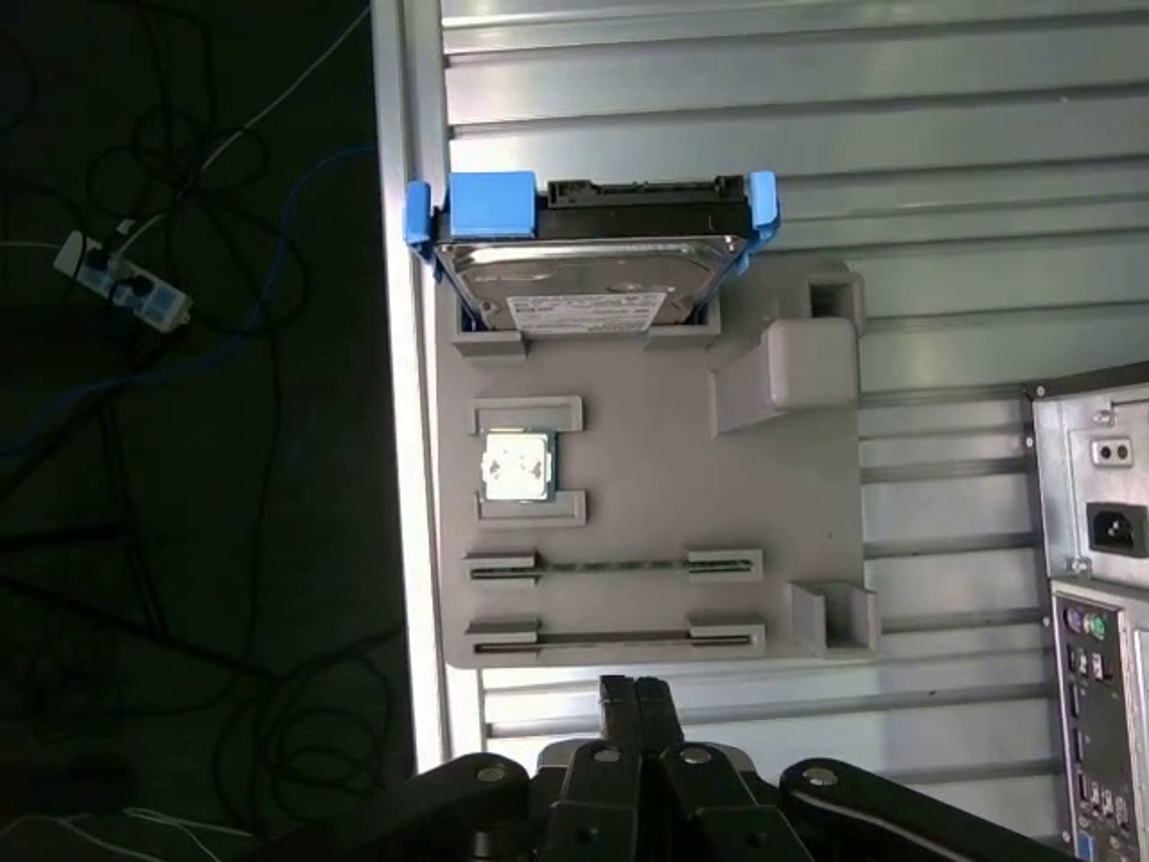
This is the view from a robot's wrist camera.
### Length of the straight line joining the ribbed metal table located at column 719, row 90 and the disk located at column 591, row 270, in meters?
0.206

### What gripper opening do I need for the white power strip, in meters?
0.072

### I'm wondering how far the small square chip located at column 523, row 469 is from the white power strip located at column 124, row 284. Report lengths in meters.
1.134

### Estimate the physical length of the white power strip from the picture. Report lengths in meters.
0.242

